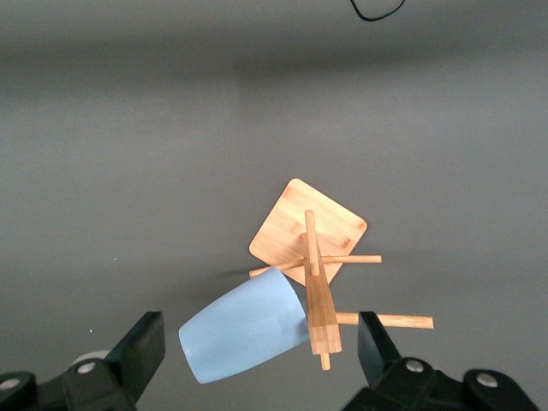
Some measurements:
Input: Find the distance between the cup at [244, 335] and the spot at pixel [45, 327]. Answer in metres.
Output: 0.597 m
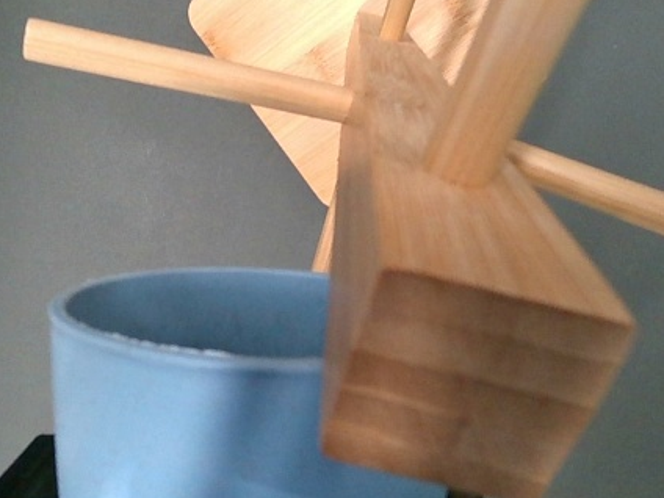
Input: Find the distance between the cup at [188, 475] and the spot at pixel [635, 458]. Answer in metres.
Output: 0.504 m
